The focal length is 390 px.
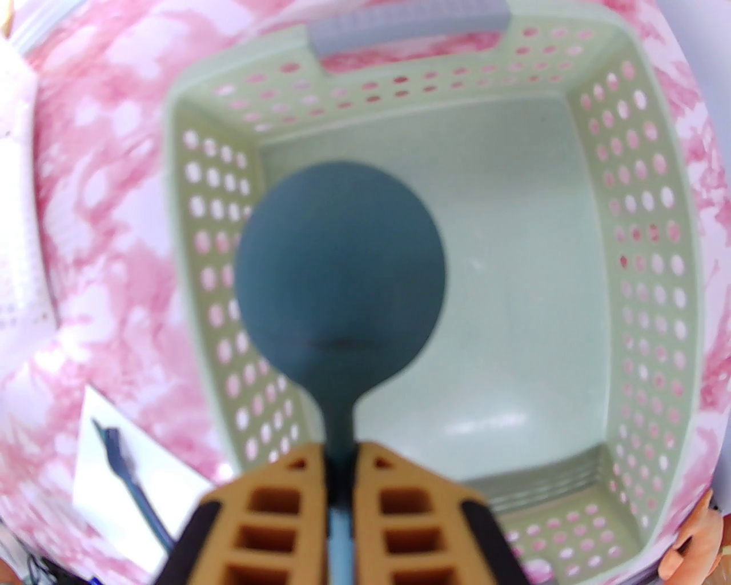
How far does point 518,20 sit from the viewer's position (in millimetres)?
112

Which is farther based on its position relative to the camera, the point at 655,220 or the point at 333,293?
the point at 655,220

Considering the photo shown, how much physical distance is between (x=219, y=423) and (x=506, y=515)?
199 mm

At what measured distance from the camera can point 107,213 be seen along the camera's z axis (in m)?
0.231

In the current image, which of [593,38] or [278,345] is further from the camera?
[593,38]

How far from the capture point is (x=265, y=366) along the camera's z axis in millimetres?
176

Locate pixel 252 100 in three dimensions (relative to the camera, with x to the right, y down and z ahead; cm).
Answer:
(-4.0, -7.6, 15.0)

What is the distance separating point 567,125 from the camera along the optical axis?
0.584ft

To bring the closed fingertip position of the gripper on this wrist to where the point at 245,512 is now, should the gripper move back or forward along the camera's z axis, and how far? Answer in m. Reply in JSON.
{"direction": "back", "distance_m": 0.033}

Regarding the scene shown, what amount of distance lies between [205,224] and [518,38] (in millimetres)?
156

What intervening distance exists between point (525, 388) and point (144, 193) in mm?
267

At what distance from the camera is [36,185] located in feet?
0.806

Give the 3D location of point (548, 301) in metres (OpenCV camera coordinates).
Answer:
(0.114, 0.015, 0.188)

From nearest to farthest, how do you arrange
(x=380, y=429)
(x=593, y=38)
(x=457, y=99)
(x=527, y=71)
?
1. (x=593, y=38)
2. (x=527, y=71)
3. (x=457, y=99)
4. (x=380, y=429)

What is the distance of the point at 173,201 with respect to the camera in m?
0.132

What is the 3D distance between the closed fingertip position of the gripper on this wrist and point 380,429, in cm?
12.4

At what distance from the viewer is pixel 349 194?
68 millimetres

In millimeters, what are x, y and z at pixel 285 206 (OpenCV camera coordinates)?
(-11, -13, 69)

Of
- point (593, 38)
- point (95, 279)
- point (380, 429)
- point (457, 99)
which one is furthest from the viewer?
point (95, 279)

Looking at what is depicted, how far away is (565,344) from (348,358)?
0.577 ft

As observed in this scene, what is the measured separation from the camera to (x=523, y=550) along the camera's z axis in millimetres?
162

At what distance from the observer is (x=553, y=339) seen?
7.41 inches

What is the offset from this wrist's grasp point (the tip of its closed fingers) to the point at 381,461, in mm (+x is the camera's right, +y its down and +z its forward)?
(6, -7, -12)

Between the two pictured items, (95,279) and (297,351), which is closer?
(297,351)

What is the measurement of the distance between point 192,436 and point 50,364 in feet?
0.538

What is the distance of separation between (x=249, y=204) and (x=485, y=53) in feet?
0.451

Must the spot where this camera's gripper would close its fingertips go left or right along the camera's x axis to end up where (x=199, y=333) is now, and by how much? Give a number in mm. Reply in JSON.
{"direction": "left", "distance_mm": 55}
